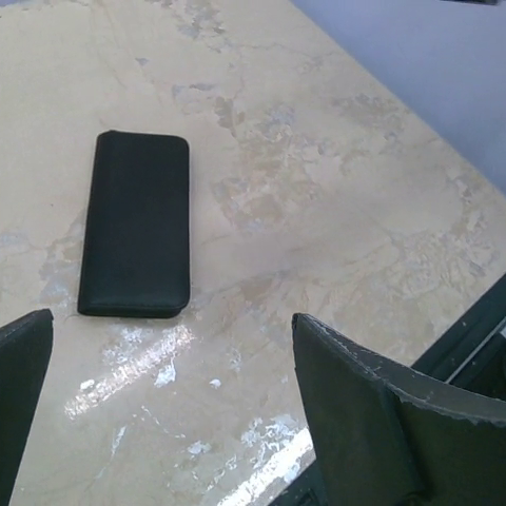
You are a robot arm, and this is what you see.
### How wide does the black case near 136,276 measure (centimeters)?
roughly 10.6 cm

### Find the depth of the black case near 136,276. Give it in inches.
roughly 15.8 in

